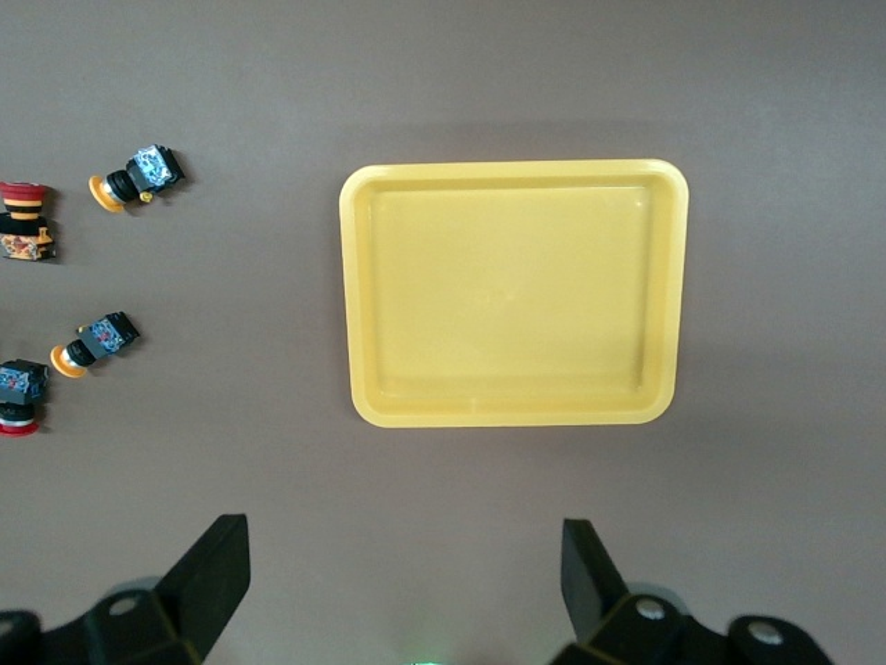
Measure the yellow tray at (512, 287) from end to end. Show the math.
Real span ≈ 33.0 cm
Opposite edges: (347, 296), (680, 290)
Span in pixels = √((680 − 347)² + (296 − 290)²) = 333 px
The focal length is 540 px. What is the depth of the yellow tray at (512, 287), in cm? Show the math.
Distance from the camera = focal length × real span ÷ span in pixels = 540 × 33.0 ÷ 333 = 53.5 cm
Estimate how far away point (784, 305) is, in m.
0.548
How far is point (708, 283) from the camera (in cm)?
54.6
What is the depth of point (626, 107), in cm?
51.1
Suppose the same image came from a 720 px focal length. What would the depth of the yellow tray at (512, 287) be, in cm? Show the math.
Distance from the camera = focal length × real span ÷ span in pixels = 720 × 33.0 ÷ 333 = 71.4 cm
